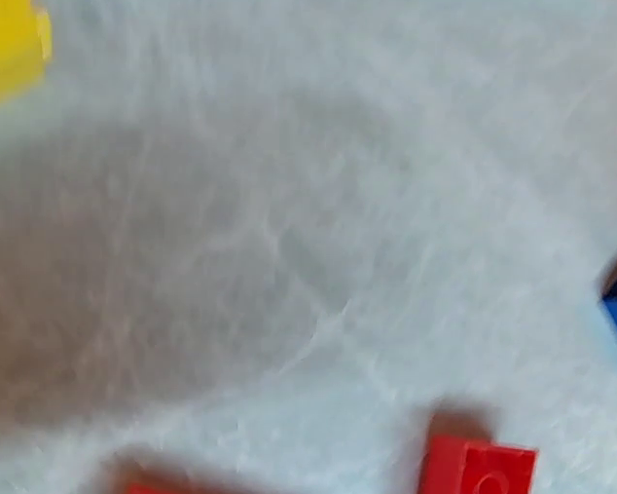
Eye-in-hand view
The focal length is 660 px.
Query: what is distance between pixel (564,215) and pixel (264,48)
I need it in inches.
Result: 5 inches.
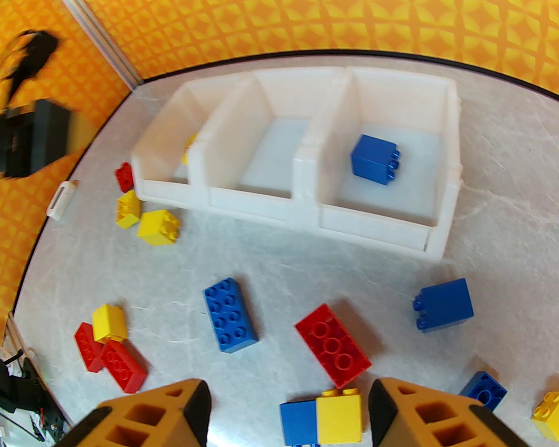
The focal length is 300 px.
Query: what is distance between pixel (67,213) and pixel (182,197)
I need it in inches.
Result: 15 inches.
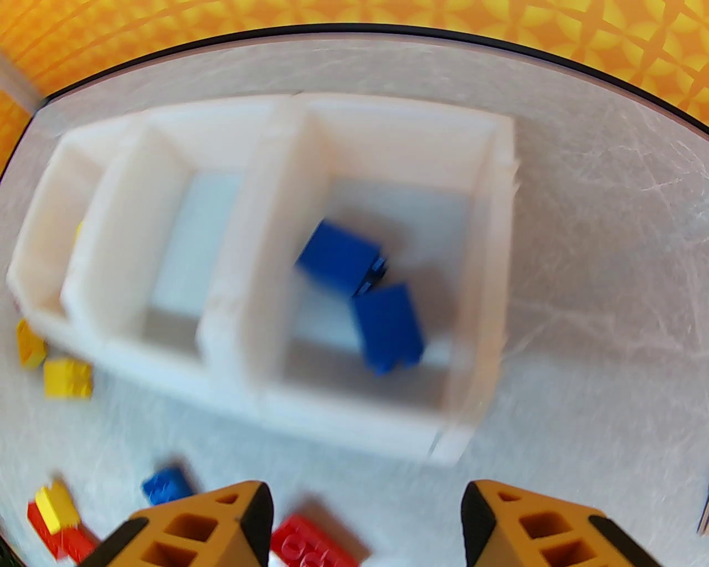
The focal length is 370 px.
Query: what is distance between pixel (94,386) and pixel (451,437)
I need it in inches.
Result: 11 inches.
